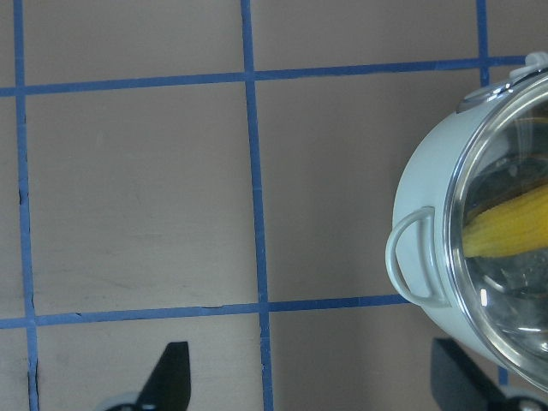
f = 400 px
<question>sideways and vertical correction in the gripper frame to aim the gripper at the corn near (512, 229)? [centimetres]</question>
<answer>right by 17.8 and up by 2.3</answer>
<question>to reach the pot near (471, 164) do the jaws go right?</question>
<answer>yes</answer>
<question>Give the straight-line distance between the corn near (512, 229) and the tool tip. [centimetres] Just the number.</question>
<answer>24.1</answer>
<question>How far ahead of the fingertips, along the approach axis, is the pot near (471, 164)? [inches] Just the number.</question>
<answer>4.7</answer>
